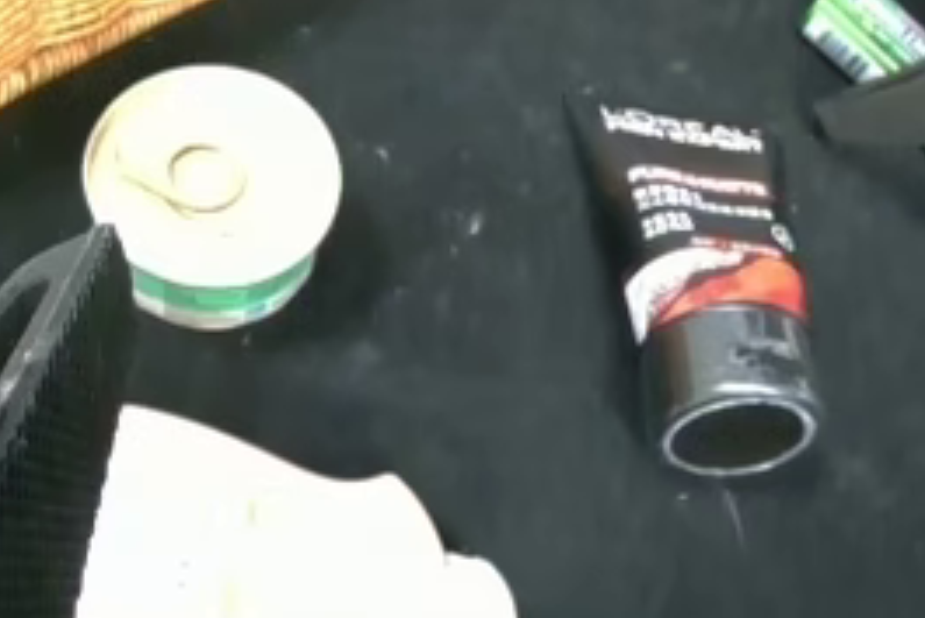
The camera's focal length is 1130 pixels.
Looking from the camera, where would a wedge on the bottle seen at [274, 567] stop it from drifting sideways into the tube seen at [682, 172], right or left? right
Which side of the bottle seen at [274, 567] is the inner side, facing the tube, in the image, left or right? right
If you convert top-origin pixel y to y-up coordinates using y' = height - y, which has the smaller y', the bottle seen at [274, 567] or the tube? the bottle
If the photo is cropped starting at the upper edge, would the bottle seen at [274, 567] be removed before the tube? no
